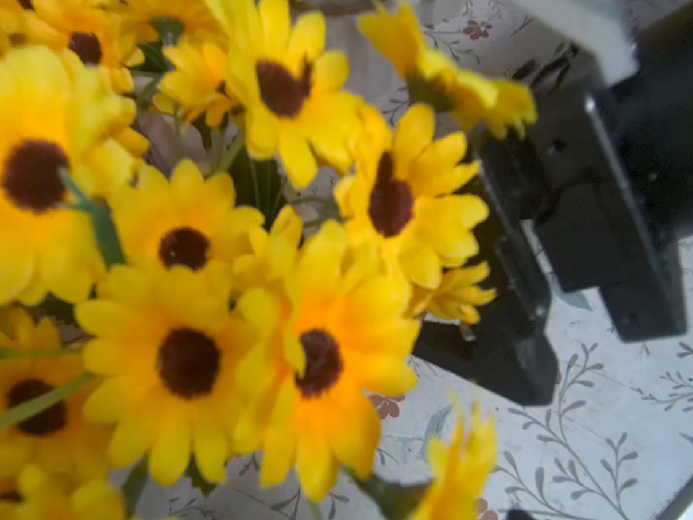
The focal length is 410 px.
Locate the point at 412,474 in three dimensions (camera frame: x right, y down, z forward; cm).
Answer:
(3.1, 9.6, 19.5)

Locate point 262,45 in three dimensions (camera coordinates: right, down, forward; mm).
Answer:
(-19, -44, 93)

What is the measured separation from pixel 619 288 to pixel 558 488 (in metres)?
0.135

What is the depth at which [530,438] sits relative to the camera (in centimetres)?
20.9

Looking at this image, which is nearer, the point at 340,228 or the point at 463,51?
the point at 340,228

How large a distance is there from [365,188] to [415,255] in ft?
0.059

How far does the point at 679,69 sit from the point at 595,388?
0.158m

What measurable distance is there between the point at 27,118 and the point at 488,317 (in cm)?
11.8

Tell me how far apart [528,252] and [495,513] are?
0.143m

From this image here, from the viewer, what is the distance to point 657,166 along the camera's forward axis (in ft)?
0.374

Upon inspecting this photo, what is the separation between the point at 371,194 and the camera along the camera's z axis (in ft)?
0.310

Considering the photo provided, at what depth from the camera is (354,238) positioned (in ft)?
0.294

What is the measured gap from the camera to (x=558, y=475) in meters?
0.203

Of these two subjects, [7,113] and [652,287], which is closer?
[7,113]

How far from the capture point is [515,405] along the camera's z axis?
214 mm

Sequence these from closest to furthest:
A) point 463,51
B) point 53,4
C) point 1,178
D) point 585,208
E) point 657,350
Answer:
point 1,178 < point 585,208 < point 53,4 < point 657,350 < point 463,51

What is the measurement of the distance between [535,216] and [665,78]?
0.134 feet

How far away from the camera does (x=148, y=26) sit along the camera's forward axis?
5.66 inches

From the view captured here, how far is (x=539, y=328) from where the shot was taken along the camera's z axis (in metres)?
0.116

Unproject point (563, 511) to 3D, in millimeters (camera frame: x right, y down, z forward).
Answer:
(100, 110, 197)

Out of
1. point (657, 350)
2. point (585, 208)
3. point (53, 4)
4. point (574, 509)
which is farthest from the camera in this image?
point (657, 350)

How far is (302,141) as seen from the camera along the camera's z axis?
0.302 feet

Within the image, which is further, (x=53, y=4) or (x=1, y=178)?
(x=53, y=4)
